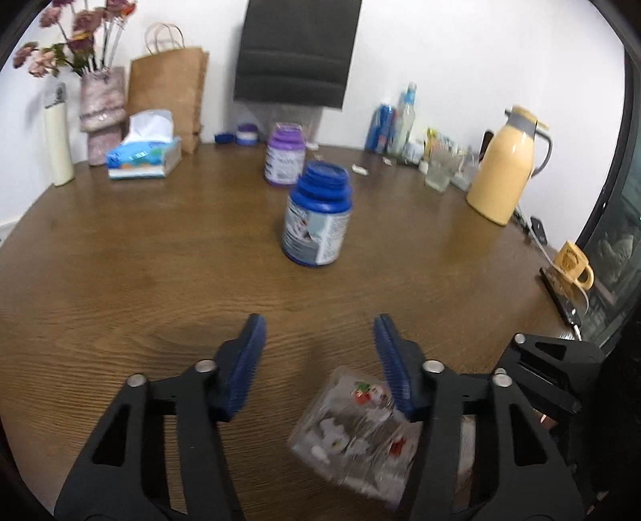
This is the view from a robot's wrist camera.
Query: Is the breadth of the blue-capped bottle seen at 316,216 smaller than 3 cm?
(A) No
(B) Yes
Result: (A)
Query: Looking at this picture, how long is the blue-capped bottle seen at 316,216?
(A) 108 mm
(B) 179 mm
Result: (A)
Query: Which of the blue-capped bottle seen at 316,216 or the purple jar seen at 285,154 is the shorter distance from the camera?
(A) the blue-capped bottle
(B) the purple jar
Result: (A)
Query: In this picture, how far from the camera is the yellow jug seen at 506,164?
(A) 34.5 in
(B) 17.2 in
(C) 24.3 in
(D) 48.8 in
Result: (B)
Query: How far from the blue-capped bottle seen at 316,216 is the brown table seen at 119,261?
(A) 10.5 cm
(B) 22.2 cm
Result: (B)
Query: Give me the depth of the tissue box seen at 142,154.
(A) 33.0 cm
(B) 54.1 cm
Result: (A)
